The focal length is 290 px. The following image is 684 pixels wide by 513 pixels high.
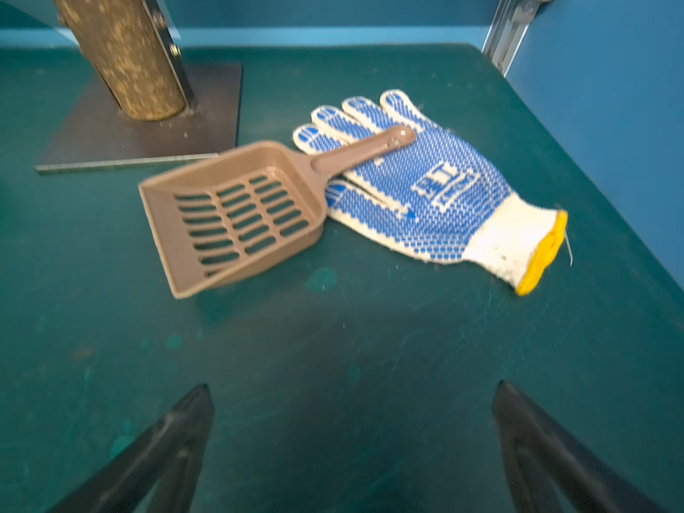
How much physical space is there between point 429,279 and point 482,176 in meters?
0.110

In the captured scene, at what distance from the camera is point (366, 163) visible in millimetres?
240

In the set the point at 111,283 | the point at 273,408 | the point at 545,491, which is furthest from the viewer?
the point at 111,283

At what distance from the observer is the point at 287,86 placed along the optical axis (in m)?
0.314

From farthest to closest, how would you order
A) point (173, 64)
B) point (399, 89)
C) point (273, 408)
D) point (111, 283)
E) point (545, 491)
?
point (399, 89), point (173, 64), point (111, 283), point (273, 408), point (545, 491)

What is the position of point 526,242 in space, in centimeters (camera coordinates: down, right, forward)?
(-1.0, 13.4, 20.6)

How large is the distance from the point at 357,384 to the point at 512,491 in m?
0.082

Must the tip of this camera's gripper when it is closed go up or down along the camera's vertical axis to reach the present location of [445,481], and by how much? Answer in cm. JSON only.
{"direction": "down", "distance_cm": 5.3}

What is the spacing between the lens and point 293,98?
0.302 meters

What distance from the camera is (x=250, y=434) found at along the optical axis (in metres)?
0.145

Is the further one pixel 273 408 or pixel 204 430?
pixel 273 408

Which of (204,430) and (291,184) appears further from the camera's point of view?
(291,184)

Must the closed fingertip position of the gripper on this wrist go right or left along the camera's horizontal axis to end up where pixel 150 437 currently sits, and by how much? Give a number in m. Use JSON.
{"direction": "left", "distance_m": 0.049}

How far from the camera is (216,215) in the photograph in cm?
20.2

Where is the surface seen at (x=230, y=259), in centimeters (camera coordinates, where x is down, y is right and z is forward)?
(0.1, -7.3, 18.8)

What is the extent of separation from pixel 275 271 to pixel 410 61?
0.328 meters

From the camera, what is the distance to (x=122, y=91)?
236mm

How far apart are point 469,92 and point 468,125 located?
0.069m

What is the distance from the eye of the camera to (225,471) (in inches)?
5.41

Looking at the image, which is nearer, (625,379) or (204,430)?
(204,430)

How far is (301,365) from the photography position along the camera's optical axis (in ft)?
0.536

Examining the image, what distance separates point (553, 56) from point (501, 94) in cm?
6.0

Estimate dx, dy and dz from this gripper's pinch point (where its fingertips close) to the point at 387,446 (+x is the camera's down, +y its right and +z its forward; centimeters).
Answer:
(4.1, 1.6, 5.0)

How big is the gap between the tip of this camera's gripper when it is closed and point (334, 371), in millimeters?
68

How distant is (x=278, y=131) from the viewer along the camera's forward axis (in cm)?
27.0

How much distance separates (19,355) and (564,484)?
24.3 cm

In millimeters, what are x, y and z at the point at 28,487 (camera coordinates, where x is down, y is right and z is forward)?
(93, -136, 131)
